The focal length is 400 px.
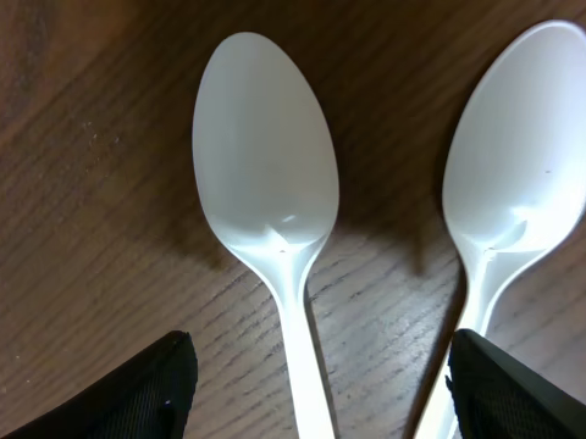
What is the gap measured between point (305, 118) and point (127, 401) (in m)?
0.073

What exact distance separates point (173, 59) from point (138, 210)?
1.69 inches

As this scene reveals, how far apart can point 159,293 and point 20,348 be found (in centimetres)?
5.5

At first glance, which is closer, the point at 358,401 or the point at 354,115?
the point at 354,115

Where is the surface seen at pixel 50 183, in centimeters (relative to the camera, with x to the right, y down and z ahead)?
(-6.9, -1.0, 11.7)

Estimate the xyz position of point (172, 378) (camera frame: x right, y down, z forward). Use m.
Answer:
(-0.025, 0.034, 0.085)

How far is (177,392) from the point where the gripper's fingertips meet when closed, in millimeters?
31

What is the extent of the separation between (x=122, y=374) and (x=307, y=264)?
54 millimetres

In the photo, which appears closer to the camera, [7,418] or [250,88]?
[250,88]

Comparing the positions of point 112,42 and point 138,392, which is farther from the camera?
point 112,42

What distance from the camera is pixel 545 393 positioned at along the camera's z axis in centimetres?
6.1

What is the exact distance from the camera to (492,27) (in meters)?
0.091

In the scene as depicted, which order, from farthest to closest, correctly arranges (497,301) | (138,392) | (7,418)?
(7,418), (497,301), (138,392)

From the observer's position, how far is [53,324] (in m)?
0.132

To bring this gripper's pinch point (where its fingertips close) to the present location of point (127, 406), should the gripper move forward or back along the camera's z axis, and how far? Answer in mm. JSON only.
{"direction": "back", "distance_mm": 28}

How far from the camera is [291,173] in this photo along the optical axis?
106 millimetres

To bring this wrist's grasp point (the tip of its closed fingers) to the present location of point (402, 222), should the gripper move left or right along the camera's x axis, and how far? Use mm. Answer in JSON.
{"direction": "right", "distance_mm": 25}

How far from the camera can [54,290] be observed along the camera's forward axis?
0.128m

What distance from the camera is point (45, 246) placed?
123 mm

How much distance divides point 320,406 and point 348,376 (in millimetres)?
15

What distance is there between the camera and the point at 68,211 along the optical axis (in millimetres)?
119

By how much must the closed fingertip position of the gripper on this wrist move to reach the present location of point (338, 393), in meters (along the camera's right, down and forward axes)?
(0.010, 0.022, 0.032)

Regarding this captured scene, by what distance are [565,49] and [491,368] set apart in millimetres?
75

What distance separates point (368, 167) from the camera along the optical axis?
0.104m

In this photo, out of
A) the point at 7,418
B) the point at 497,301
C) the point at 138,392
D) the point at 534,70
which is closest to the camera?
the point at 138,392

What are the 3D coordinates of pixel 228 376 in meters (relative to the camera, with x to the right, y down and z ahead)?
(-0.021, 0.051, 0.130)

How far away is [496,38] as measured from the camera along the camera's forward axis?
0.300ft
